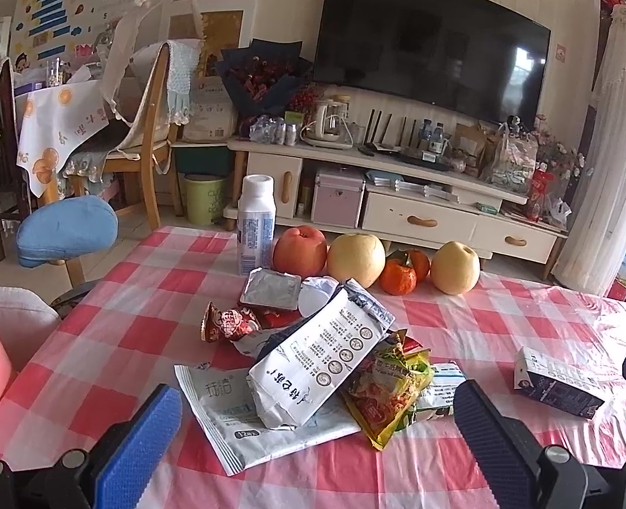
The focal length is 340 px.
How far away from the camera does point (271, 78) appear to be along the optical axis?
1.35 m

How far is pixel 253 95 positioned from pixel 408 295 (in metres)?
1.24

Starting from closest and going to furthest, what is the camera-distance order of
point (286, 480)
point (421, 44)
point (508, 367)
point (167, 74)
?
point (286, 480) → point (508, 367) → point (167, 74) → point (421, 44)

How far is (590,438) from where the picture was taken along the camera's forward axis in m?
0.24

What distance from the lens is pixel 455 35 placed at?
1.31 m

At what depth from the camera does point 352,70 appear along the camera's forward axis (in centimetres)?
145.3

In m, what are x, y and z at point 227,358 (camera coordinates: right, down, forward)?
(-0.087, 0.103, 0.319)

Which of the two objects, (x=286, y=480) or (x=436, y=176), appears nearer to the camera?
(x=286, y=480)

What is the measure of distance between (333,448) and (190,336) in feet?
0.63

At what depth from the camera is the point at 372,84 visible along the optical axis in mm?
1483

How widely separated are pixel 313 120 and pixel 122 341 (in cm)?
136.9

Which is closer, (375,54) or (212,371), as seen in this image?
(212,371)

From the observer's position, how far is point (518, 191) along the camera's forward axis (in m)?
1.43

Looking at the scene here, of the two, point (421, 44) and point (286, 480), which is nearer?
point (286, 480)

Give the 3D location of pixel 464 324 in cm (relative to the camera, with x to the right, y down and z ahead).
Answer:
(20.9, 9.3, 42.1)

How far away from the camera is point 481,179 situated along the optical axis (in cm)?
150.5

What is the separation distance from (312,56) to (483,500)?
5.732 feet

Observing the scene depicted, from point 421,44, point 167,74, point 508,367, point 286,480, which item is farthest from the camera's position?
point 421,44

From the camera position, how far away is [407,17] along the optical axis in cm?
129.3

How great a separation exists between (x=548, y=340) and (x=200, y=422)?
48.5cm

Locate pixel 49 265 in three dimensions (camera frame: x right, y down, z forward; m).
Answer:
(-1.207, 0.008, 1.185)

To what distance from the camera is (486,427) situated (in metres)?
0.08

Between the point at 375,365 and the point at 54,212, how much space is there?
2.404 ft
